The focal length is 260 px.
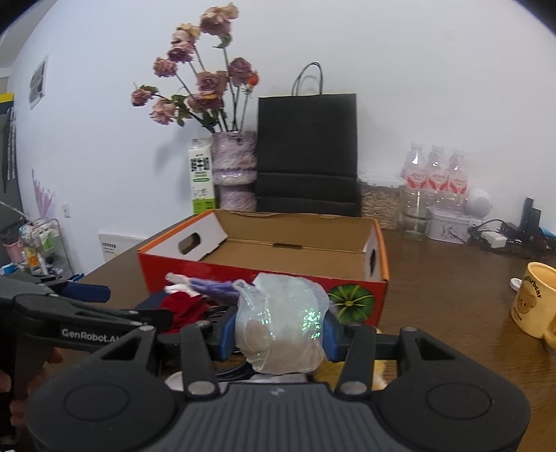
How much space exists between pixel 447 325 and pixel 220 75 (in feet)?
2.167

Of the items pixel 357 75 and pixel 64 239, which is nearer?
pixel 357 75

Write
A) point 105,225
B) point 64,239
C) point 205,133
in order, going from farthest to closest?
1. point 64,239
2. point 105,225
3. point 205,133

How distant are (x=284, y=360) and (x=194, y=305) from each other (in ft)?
0.542

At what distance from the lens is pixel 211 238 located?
19.74 inches

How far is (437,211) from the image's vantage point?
54.0 cm

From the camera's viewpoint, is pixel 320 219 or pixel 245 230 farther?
pixel 245 230

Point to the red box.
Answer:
[231,273]

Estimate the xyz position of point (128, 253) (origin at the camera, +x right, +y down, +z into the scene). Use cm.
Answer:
(-33.9, 0.6, 51.5)

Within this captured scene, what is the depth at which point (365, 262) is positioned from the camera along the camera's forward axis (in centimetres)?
43.4

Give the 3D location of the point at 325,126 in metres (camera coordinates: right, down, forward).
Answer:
(0.109, -0.292, 0.552)

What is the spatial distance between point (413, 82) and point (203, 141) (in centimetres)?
63.2

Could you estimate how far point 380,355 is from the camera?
0.088m

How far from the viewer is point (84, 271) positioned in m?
1.380

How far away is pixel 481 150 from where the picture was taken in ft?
1.705

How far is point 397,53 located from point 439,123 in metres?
0.229

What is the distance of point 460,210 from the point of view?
0.561 meters

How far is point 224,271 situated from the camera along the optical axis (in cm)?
29.6
